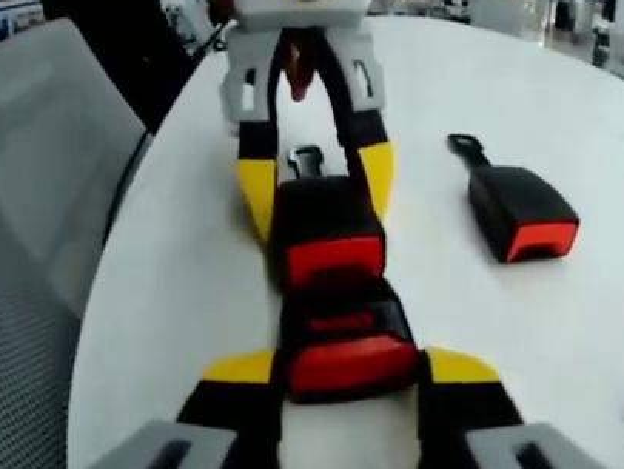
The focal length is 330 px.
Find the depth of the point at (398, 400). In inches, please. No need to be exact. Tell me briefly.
The depth is 4 in.

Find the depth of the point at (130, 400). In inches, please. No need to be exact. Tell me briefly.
The depth is 5 in.

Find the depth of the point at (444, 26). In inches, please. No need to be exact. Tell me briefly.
The depth is 40 in.

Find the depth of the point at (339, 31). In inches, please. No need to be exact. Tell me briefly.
The depth is 6 in.

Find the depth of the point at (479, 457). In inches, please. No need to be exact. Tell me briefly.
The depth is 2 in.

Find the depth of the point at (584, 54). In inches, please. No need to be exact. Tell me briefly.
The depth is 128 in.

